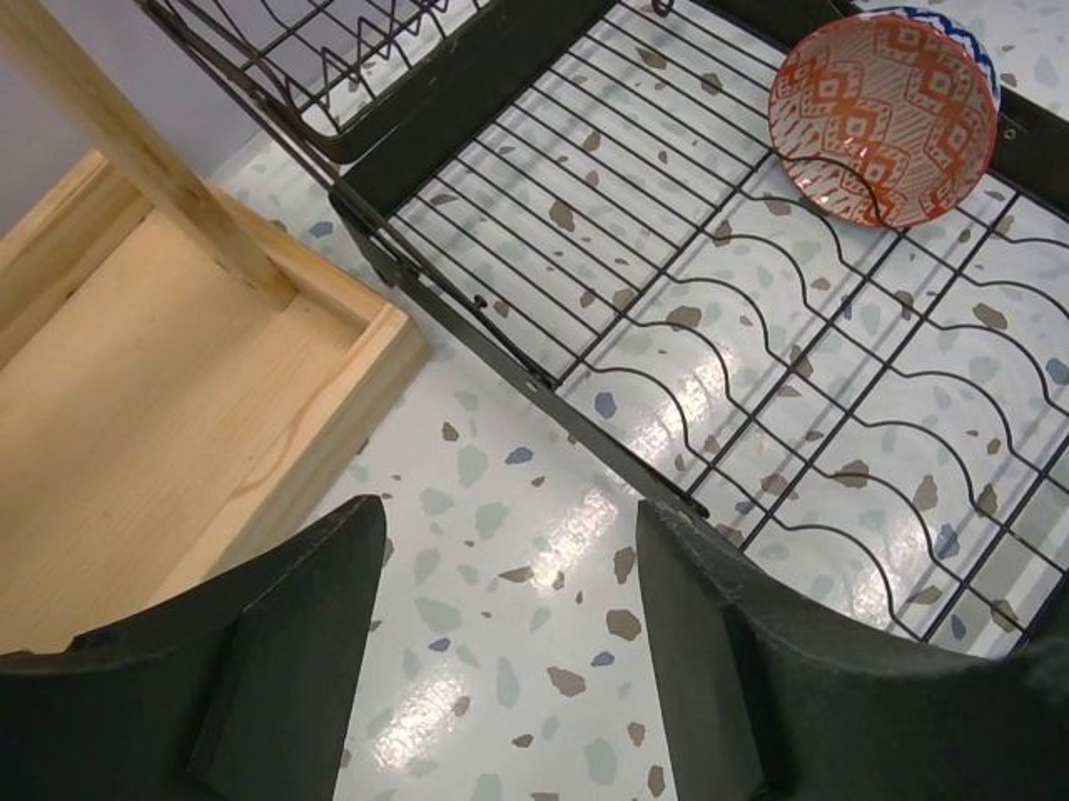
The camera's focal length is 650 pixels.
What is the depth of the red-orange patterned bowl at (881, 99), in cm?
33.4
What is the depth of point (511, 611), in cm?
34.3
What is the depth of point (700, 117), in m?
0.428
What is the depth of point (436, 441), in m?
0.373
